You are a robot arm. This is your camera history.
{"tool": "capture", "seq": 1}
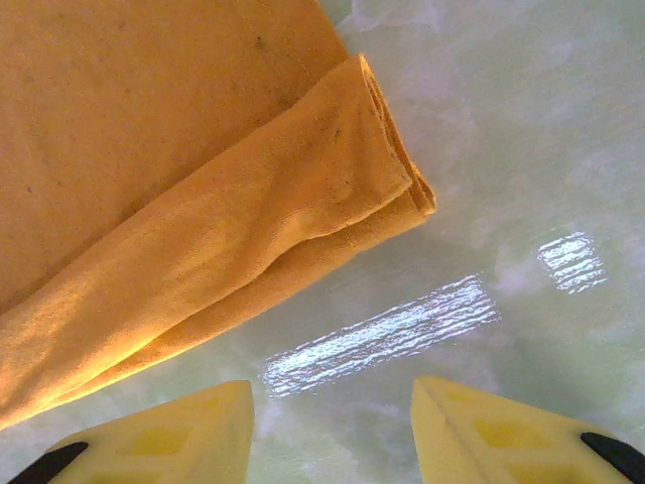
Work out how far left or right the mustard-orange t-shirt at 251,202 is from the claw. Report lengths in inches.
left 1.0 inches

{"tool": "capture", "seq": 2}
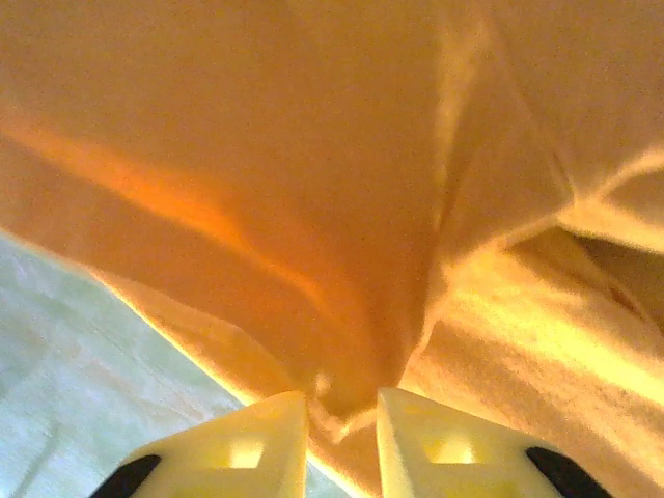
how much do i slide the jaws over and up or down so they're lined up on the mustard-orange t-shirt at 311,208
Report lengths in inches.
left 0.3 inches, up 1.4 inches

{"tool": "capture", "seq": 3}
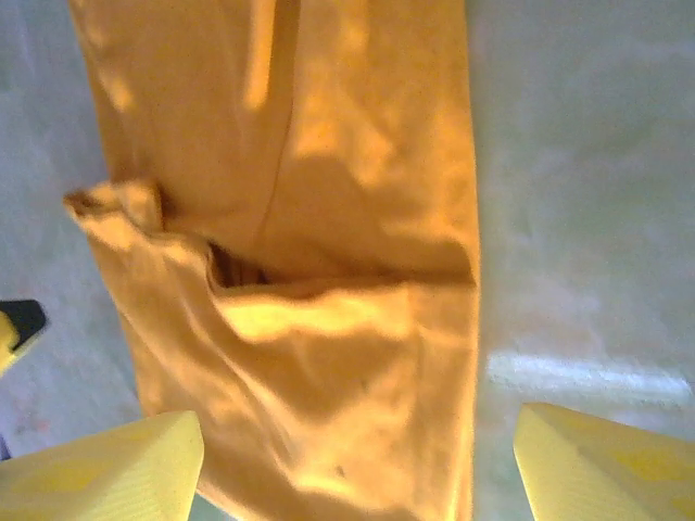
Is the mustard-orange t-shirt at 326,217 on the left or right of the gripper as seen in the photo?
left

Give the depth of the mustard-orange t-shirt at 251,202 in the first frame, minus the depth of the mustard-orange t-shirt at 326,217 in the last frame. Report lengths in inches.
-1.6 inches

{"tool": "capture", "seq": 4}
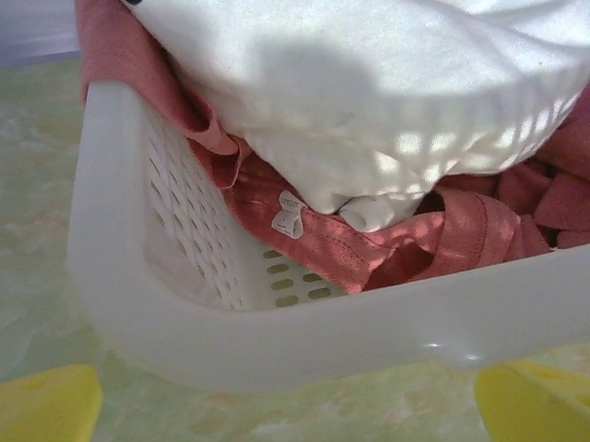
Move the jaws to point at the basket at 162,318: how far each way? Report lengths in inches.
left 0.9 inches, up 1.2 inches

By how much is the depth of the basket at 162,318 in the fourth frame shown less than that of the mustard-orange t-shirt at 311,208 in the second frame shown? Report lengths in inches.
1.9 inches

